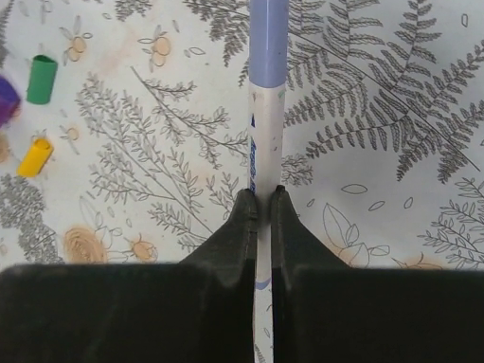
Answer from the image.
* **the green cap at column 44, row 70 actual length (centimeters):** 3.1
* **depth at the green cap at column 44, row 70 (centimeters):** 23.0
